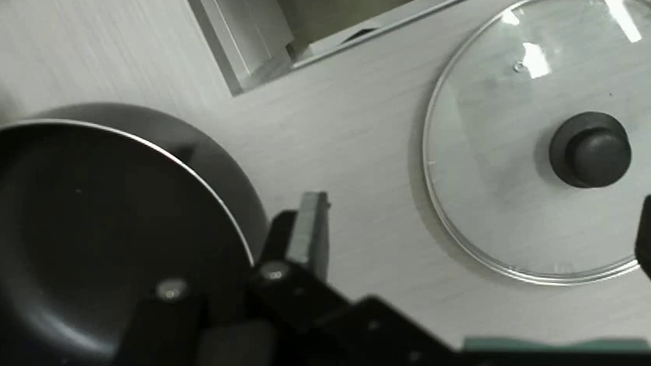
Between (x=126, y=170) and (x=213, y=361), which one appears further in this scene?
(x=126, y=170)

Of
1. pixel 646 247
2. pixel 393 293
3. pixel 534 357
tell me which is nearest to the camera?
pixel 534 357

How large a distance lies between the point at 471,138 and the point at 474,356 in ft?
1.278

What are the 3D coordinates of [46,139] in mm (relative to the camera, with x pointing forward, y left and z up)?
(451, 210, 33)

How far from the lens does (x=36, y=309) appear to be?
0.511m

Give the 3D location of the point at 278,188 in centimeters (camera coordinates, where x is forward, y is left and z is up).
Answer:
(49.5, 4.0, -0.5)

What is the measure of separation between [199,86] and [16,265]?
214 mm

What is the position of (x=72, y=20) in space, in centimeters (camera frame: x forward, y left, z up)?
(46.8, 20.1, 13.1)

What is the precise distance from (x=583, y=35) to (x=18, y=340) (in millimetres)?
520

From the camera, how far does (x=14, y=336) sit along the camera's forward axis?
0.496 m

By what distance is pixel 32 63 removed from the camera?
481 millimetres

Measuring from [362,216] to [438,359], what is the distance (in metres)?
0.410

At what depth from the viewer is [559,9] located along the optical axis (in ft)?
1.409

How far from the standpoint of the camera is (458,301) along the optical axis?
0.509 meters

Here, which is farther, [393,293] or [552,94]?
[393,293]

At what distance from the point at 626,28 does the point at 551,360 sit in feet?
1.373

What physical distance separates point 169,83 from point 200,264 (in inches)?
6.00

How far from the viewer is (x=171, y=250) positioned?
0.490 m

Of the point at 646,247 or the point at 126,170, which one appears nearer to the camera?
the point at 646,247

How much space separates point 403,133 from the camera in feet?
1.546

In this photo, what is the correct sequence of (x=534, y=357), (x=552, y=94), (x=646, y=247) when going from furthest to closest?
(x=552, y=94) > (x=646, y=247) > (x=534, y=357)

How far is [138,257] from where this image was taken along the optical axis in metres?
0.496

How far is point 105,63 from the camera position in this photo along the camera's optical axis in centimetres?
47.7
